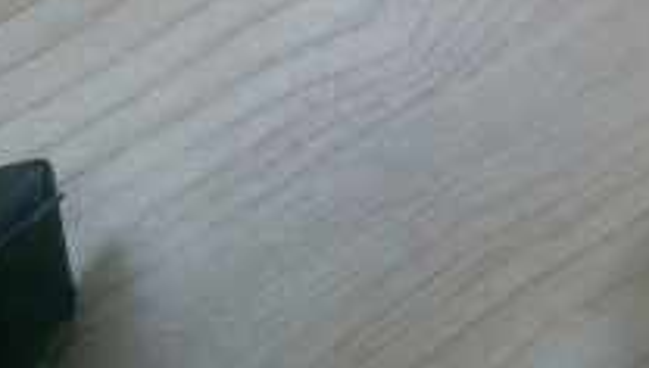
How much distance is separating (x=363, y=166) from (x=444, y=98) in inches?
0.72

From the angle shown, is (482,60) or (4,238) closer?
(4,238)

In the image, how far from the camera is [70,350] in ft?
0.310

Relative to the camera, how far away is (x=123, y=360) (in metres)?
0.094

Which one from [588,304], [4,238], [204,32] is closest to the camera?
[4,238]

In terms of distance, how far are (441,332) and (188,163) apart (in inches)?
1.81

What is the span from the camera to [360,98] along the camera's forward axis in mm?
110

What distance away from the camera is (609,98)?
10.9 centimetres

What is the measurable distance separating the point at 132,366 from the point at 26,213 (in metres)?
0.028

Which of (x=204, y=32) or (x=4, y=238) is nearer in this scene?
(x=4, y=238)

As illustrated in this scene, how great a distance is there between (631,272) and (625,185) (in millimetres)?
14

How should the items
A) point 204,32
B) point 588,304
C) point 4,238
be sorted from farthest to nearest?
point 204,32
point 588,304
point 4,238

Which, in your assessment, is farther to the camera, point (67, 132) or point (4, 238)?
point (67, 132)

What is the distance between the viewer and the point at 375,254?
99 millimetres

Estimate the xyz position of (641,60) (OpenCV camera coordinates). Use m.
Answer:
(0.053, -0.021, 0.112)

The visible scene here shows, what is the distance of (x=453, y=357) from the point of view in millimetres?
93

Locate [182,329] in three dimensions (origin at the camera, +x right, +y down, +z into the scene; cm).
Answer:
(-2.0, 2.0, 9.5)

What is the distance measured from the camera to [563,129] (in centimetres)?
10.7

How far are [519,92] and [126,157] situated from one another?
6.4 cm

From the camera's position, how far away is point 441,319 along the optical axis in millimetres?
95

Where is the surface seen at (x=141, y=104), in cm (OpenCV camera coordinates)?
(-2.9, -1.3, 11.1)

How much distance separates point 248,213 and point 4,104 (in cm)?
4.5

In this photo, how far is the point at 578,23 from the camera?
116mm
